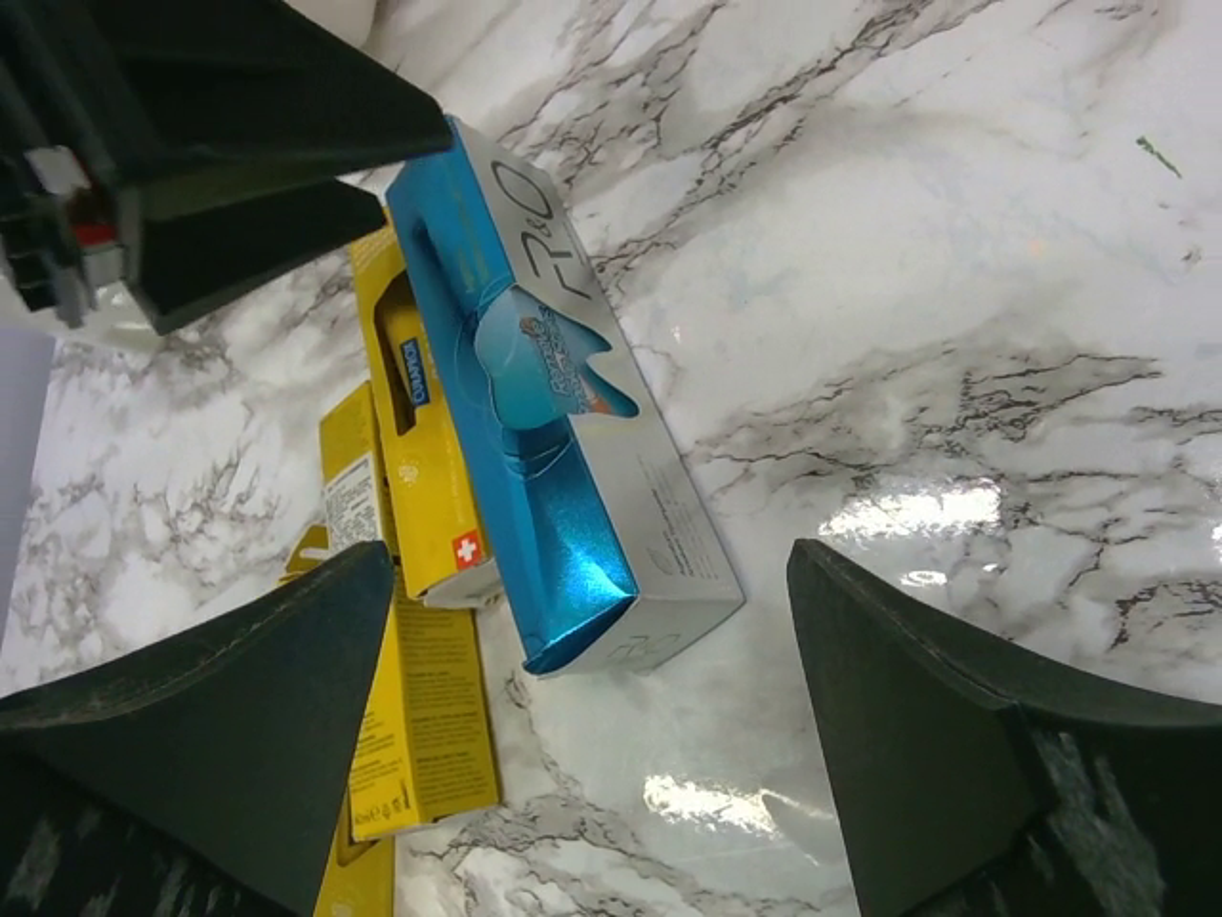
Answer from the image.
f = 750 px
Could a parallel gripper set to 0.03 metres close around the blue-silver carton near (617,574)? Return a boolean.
false
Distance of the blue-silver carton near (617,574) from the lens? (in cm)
18.0
